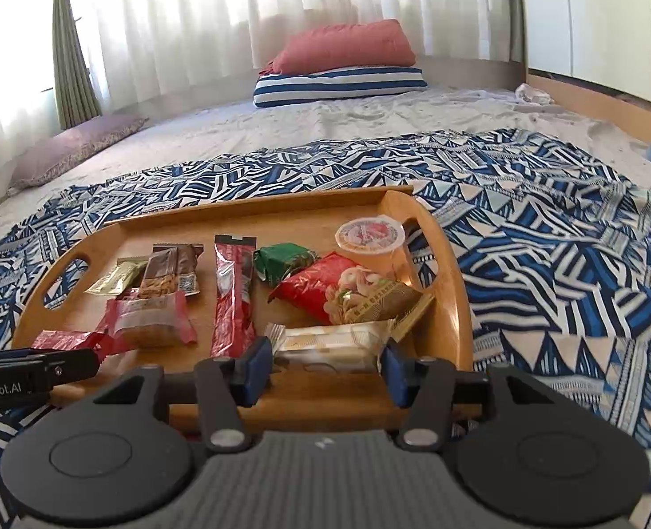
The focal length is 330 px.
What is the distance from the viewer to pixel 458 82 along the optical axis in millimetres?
1339

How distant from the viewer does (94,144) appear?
1.08m

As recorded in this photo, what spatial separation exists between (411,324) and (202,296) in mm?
160

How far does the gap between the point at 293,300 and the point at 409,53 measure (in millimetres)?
1204

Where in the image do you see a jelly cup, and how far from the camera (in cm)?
(370,238), 22.4 cm

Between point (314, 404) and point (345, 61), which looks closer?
point (314, 404)

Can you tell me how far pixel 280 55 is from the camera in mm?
1086

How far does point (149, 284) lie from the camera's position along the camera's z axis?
0.787 ft

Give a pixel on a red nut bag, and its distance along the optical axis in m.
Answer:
(339, 292), 0.183 m

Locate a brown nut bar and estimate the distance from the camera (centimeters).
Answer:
[170, 265], 25.4 centimeters

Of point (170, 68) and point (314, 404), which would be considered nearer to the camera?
point (314, 404)

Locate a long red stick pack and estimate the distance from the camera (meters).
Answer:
(232, 292), 0.221 meters

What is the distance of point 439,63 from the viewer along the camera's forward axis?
1293 mm

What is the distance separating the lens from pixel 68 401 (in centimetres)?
15.3

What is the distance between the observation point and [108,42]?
44.28 inches

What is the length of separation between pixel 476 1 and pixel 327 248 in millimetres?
1647

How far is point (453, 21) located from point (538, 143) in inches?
45.37

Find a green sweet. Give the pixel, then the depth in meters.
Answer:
(285,260), 0.230 meters

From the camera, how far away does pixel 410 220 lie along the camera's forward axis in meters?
0.27

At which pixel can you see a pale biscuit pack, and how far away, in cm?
[334,343], 13.0 cm

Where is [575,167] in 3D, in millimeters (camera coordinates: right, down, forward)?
(407, -158, 410)

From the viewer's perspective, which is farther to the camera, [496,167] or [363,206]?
[496,167]

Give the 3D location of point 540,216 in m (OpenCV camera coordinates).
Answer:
(0.228, -0.050, 0.296)
